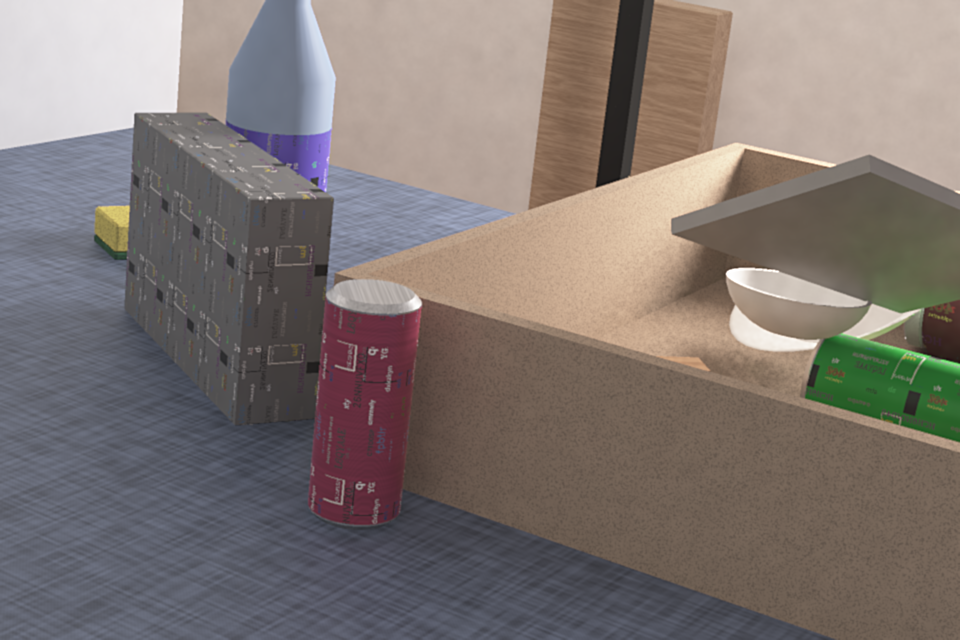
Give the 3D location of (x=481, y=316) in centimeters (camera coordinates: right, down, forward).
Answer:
(0.1, -0.2, 103.7)

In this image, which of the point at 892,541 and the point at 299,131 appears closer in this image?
the point at 892,541

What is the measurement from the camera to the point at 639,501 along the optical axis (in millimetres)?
1009

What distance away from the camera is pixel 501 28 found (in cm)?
424.6

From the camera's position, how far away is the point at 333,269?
4.952 feet

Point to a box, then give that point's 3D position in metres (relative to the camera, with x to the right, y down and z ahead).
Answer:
(228, 265), at (-0.159, -0.034, 1.153)

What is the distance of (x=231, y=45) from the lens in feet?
14.193

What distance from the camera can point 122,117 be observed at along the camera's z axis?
190.5 cm

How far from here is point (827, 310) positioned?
1198 millimetres

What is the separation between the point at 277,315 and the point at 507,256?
6.97 inches

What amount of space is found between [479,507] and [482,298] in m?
0.200

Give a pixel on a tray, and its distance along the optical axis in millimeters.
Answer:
(845, 233), 1111 millimeters

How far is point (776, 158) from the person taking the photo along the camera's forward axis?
1.553 meters

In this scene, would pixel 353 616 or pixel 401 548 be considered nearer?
pixel 353 616

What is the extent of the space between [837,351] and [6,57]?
2.969ft

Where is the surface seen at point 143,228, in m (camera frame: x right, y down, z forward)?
(-0.240, -0.065, 1.302)

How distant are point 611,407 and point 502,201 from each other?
3.378m

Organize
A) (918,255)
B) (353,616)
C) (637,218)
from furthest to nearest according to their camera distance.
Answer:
(637,218) > (918,255) > (353,616)

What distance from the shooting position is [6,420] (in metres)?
1.127
